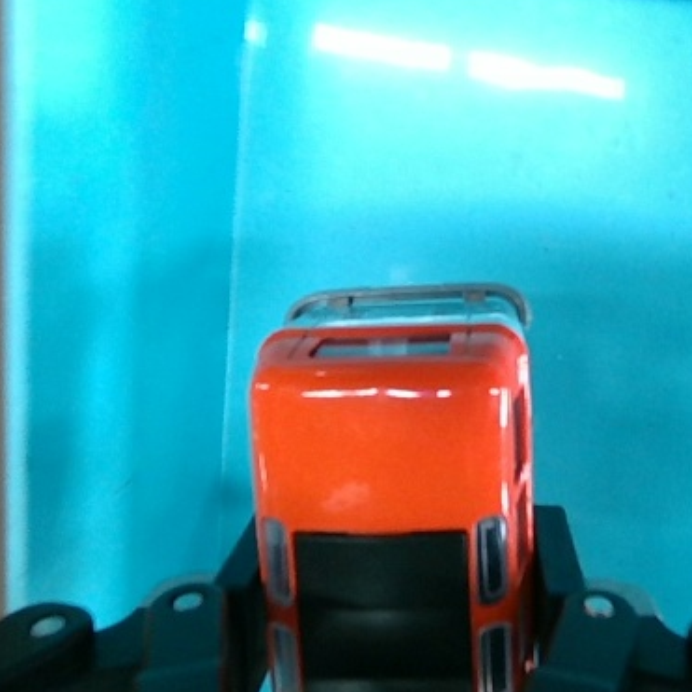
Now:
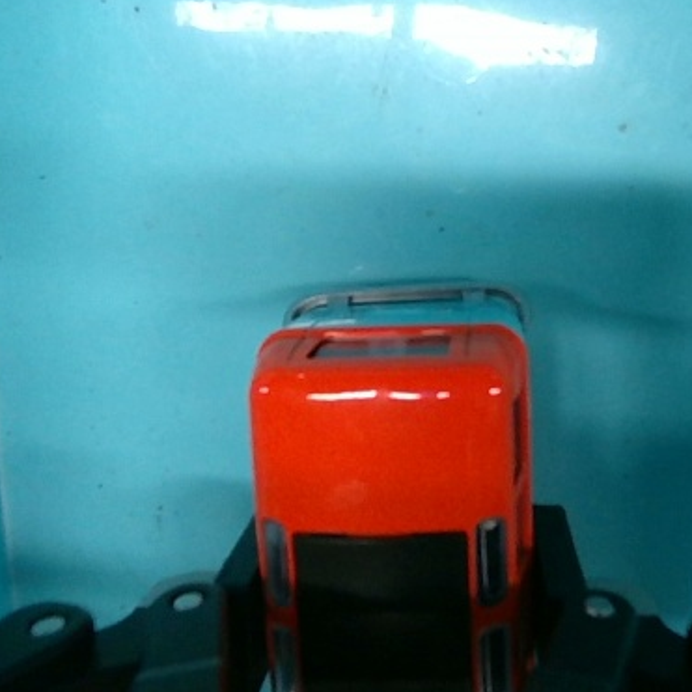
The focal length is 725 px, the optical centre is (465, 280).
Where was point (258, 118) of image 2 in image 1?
[428, 168]
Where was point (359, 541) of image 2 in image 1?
moved
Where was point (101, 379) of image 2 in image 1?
hidden
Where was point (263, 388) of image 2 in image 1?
moved
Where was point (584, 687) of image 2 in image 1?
on the gripper
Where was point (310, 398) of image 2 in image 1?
moved
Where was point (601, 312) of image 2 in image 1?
[640, 317]
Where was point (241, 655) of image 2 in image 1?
on the gripper
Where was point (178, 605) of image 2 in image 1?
on the gripper
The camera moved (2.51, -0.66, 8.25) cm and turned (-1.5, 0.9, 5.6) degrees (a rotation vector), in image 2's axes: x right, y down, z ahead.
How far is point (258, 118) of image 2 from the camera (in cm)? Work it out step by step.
In image 1: (428, 168)
Lens distortion: small
Corrected for the turn = (428, 168) rotated by (1.5, -0.9, -5.6) degrees = (405, 153)
Shift in x = 405 - 258 = 147 px
Pixels from centre = 405 - 465 = -60 px
Depth = (focal length · move right - pixels from centre · move ahead) / shift = (725 · 2.51 - (-60) · 8.25) / 147 = (1819.75 - (-495)) / 147 = 2314.75 / 147 = 15.7 cm
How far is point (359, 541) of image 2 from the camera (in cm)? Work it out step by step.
In image 1: it moved, so can't triangulate
Depth by eye ≈ 11.3 cm
